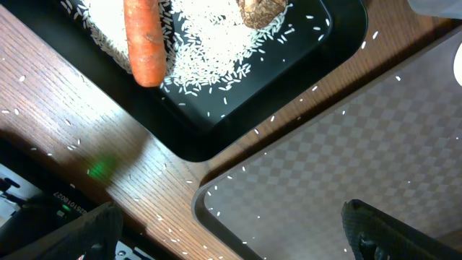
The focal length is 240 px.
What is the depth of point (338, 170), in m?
0.273
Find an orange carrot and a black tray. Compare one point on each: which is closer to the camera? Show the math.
Orange carrot: pixel (145, 37), depth ≈ 17.5 cm
Black tray: pixel (196, 134), depth ≈ 24.2 cm
Depths: 17.5 < 24.2
Answer: orange carrot
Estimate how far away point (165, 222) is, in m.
0.310
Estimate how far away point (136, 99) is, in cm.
20.9
